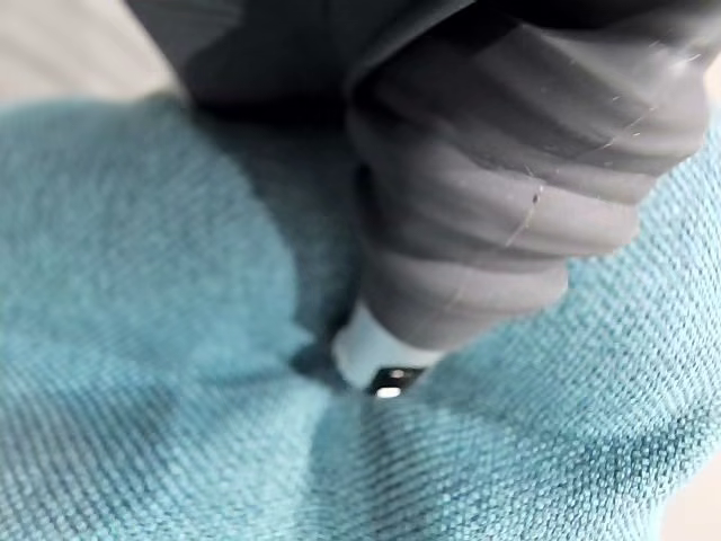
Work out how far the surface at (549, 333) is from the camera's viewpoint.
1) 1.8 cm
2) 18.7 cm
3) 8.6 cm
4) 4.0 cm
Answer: 3
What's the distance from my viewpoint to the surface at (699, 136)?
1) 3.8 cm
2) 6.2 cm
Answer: 2
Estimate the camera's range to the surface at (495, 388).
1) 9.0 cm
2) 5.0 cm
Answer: 1
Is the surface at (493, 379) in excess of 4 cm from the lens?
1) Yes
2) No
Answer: 1
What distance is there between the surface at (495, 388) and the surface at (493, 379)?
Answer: 0.2 cm
